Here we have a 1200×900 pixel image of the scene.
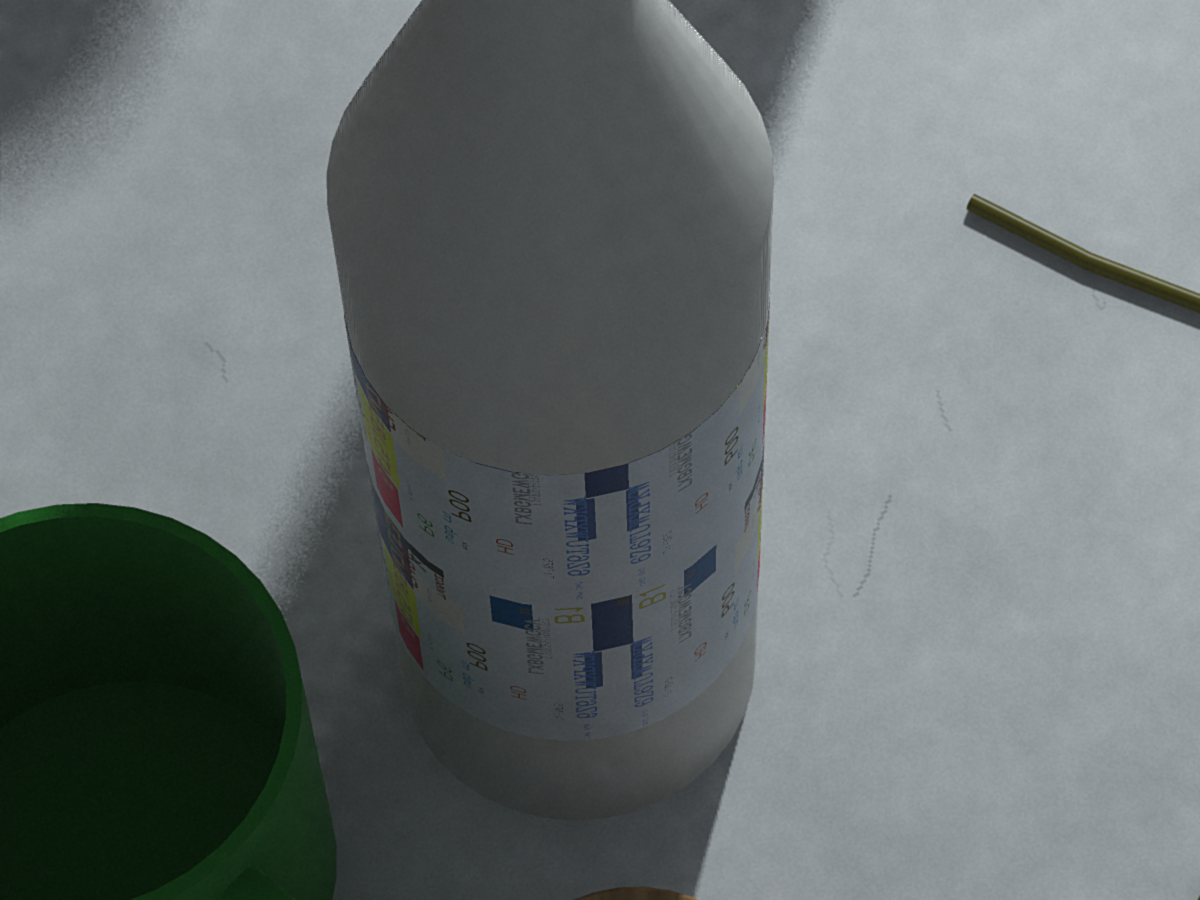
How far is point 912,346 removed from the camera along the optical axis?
81.7 cm

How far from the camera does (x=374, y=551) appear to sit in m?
0.794

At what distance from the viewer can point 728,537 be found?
685mm

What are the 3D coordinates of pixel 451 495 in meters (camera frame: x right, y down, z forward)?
(-0.026, 0.008, 0.648)

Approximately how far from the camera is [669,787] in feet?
2.495

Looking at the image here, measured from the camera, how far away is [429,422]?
0.629 metres

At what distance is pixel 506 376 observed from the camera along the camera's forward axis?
1.979ft

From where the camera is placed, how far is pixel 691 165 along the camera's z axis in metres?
0.590

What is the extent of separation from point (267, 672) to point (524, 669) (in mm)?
62

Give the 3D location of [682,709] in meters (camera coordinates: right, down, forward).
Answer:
(0.017, 0.052, 0.731)

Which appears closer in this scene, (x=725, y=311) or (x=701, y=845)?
(x=725, y=311)

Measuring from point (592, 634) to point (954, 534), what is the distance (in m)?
0.134

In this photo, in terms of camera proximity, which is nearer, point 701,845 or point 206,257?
point 701,845

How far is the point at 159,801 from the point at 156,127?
0.173 metres

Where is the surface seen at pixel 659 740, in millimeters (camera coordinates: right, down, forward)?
(12, 59, 737)

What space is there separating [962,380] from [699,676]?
123 mm

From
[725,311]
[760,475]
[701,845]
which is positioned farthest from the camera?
[701,845]

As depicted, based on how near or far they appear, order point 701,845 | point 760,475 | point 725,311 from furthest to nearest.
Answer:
1. point 701,845
2. point 760,475
3. point 725,311

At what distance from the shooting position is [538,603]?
0.675m

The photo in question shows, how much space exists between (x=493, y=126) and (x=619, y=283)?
0.036 meters

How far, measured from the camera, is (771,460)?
803 millimetres

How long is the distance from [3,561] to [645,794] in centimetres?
14.2
